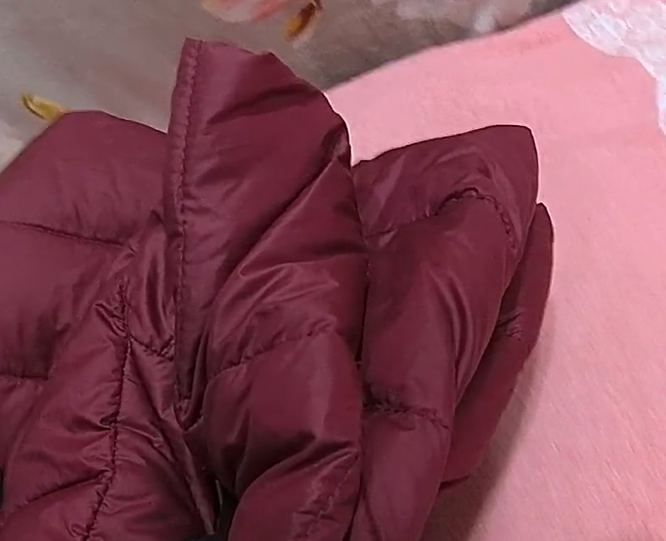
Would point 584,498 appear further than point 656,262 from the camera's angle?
No

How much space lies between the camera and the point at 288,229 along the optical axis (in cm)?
10.6

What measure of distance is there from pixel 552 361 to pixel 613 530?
0.264 feet

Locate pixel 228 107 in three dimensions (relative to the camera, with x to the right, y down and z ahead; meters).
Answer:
(-0.022, -0.037, 0.113)

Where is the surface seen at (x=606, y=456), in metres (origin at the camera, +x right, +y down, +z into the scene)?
(0.102, 0.063, 0.167)

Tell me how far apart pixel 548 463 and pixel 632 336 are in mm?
69

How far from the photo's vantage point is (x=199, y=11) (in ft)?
1.47

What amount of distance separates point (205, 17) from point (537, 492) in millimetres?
472

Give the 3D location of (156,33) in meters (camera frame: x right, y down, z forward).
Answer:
(-0.163, -0.240, 0.462)

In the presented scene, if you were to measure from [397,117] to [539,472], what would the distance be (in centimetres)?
32.2

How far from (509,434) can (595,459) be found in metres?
0.04

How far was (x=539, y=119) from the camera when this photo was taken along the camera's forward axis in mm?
357

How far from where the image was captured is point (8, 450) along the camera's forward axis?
5.34 inches

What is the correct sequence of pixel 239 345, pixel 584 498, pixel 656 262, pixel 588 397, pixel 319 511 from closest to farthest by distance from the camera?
pixel 319 511
pixel 239 345
pixel 584 498
pixel 588 397
pixel 656 262

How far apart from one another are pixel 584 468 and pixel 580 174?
0.19 meters

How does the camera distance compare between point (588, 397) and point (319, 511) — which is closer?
point (319, 511)

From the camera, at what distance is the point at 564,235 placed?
263 mm

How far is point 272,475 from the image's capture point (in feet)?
0.26

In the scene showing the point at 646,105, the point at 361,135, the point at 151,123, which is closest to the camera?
the point at 646,105

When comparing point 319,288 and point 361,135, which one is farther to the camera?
point 361,135

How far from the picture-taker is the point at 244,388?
91 millimetres

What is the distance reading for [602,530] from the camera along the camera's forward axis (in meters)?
0.15

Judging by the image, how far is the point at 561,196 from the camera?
288mm
